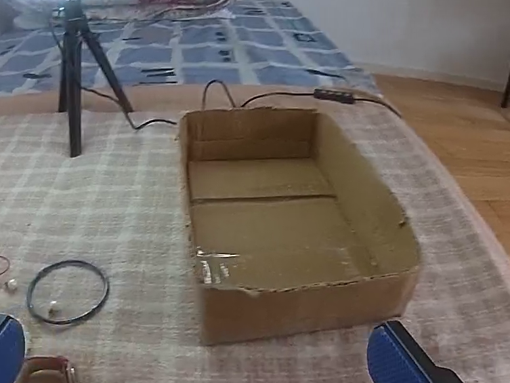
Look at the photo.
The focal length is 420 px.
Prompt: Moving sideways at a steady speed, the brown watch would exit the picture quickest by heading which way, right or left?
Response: left

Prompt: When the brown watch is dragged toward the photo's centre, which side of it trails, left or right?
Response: left

